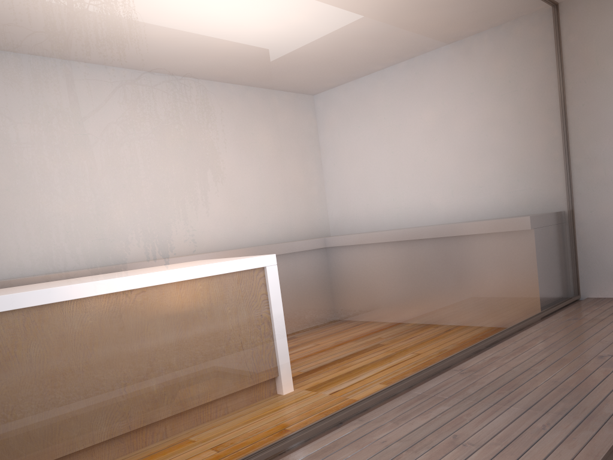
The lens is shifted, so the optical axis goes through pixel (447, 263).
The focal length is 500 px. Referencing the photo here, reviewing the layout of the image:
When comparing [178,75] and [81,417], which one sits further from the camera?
[178,75]

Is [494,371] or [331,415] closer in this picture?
[331,415]

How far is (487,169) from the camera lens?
3240 mm

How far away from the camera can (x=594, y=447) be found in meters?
1.71

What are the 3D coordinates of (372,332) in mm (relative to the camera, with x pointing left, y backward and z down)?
(357, -2401, 327)

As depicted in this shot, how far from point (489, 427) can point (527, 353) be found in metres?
0.99

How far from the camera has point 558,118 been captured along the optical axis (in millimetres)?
4112

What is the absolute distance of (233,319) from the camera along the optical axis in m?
1.85

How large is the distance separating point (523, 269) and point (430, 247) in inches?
41.5

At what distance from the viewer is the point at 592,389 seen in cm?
224

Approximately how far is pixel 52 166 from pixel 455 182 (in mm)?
1931

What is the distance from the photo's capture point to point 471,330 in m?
3.06

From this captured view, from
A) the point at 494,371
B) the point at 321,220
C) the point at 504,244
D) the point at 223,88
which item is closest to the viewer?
the point at 223,88

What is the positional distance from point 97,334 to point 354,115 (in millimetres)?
1361

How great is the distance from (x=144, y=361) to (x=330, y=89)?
1.32 m

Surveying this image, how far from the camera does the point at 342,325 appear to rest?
2.26m

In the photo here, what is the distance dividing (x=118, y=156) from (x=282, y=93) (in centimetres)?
69

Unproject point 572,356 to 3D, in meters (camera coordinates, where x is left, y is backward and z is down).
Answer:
(-0.69, -2.74, 0.50)

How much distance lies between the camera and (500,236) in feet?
11.0

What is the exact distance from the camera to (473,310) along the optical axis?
308 cm

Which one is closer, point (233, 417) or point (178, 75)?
point (178, 75)

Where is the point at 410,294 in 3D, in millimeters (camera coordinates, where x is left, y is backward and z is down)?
(194, -2623, 158)

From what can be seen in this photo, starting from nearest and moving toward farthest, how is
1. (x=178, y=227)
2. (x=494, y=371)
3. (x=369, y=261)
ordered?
(x=178, y=227), (x=369, y=261), (x=494, y=371)
